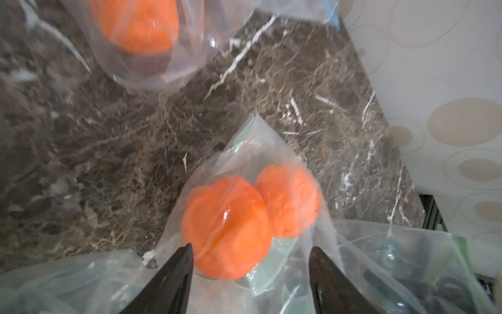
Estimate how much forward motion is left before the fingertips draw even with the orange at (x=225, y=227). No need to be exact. 0.03 meters
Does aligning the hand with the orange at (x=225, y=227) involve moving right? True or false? False
